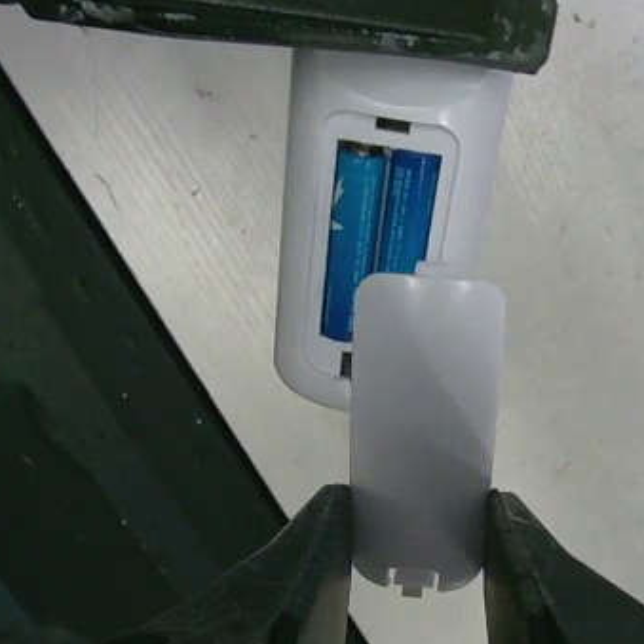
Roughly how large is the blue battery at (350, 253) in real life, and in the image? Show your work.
Real size ~ 4.3 cm
Opposite edges: (341, 341), (363, 144)
Apparent size = sqrt((363 - 341)**2 + (341 - 144)**2) = 198 px
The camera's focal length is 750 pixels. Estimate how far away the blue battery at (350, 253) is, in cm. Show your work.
Depth = focal length * real size / apparent size = 750 * 4.3 / 198 = 16.3 cm
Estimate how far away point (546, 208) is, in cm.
32.2
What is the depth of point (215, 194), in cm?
31.5
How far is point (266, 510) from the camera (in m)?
0.357
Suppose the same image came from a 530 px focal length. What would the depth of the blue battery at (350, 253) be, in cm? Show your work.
Depth = focal length * real size / apparent size = 530 * 4.3 / 198 = 11.5 cm
